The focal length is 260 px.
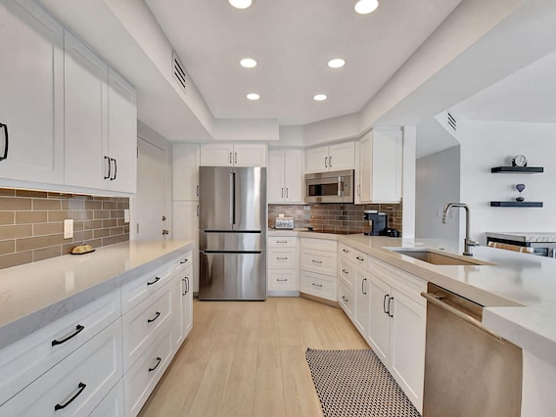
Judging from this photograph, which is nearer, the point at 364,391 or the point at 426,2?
the point at 426,2

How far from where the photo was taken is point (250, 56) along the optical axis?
202 centimetres

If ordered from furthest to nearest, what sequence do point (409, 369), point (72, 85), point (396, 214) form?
point (396, 214)
point (409, 369)
point (72, 85)

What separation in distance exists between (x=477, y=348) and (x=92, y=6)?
7.19 ft

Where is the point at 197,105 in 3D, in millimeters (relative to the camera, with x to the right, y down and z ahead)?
(-830, -1056, 2593)

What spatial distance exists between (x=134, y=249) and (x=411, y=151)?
3.03 m

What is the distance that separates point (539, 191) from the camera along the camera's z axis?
4.05 meters

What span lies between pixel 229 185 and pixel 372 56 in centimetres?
214

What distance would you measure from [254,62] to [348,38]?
0.75 meters

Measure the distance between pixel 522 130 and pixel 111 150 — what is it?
216 inches

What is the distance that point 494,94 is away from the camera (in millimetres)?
3052

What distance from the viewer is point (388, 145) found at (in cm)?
299

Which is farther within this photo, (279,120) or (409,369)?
(279,120)

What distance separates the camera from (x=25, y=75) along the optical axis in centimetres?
105

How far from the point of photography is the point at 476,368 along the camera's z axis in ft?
3.43

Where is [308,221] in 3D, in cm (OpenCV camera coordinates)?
(50, 22, 418)

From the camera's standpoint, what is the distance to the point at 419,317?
1499 millimetres

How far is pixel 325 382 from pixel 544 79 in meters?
3.64

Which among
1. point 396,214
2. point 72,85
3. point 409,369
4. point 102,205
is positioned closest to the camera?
point 72,85

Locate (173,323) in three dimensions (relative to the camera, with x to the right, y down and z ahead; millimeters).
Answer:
(-804, 885, 1944)

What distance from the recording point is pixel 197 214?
3546mm

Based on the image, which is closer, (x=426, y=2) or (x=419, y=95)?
(x=426, y=2)

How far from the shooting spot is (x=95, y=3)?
3.63 ft
